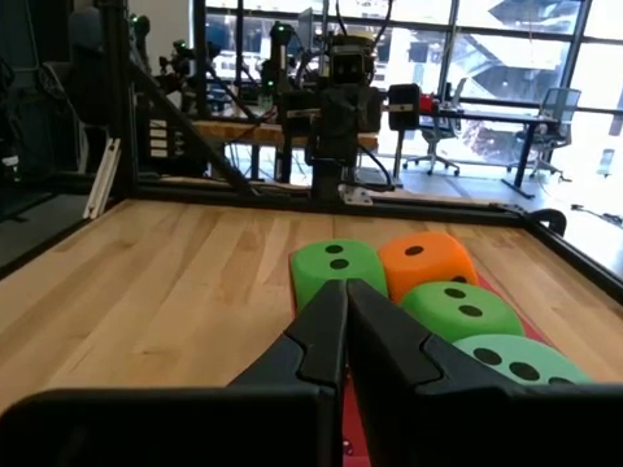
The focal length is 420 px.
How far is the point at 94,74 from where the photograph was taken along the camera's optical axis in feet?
7.247

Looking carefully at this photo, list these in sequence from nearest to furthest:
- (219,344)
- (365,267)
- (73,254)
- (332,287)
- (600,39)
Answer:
(332,287), (365,267), (219,344), (73,254), (600,39)

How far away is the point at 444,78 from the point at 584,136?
1603 millimetres

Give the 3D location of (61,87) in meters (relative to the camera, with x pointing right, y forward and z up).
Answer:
(-1.311, 2.205, 0.766)

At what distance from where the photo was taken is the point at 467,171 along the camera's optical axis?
185.48 inches

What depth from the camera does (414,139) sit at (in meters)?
4.702

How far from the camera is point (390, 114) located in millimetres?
583

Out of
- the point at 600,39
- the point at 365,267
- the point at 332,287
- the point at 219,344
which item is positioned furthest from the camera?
the point at 600,39

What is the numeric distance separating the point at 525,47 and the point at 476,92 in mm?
625

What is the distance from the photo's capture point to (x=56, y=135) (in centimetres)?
243.2

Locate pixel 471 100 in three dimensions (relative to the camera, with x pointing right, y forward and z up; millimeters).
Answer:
(1720, 4512, 1427)

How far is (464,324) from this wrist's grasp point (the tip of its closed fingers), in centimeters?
20.2

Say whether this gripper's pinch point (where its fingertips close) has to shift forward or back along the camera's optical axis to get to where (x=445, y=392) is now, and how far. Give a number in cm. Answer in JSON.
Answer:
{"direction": "back", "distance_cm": 5.8}

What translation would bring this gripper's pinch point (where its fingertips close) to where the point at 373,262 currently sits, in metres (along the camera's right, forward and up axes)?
(0.041, 0.251, -0.007)

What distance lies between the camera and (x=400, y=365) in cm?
6.4

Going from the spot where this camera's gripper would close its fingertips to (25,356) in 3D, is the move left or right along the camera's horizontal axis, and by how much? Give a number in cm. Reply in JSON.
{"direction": "left", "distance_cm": 25.0}

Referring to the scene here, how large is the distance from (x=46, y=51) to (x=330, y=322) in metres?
3.025

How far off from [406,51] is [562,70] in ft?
5.321

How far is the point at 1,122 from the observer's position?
750 millimetres

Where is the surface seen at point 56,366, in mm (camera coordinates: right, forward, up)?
(-207, 342, -108)

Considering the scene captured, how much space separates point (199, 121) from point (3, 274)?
1.392m

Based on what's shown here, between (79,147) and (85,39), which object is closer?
(85,39)

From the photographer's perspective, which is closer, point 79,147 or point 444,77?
point 79,147

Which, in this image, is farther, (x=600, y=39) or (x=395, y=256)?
(x=600, y=39)

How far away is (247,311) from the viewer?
0.441m

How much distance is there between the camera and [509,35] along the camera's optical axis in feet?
14.106

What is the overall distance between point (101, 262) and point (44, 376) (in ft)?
0.687
